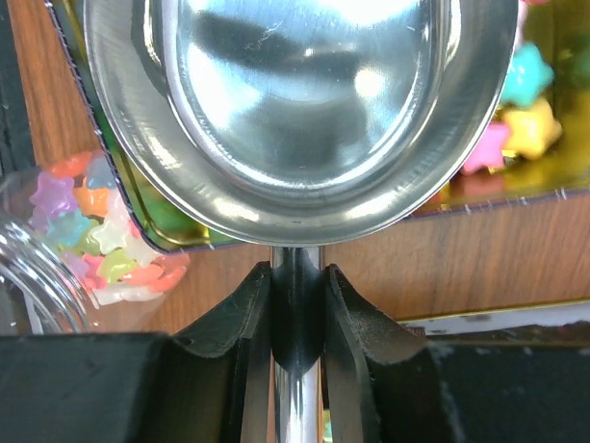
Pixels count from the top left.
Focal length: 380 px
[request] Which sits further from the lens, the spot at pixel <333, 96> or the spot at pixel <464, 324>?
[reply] the spot at pixel <464, 324>
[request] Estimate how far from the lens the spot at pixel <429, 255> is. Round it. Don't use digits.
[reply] eight inches
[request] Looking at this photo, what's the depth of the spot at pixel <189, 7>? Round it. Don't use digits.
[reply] five inches
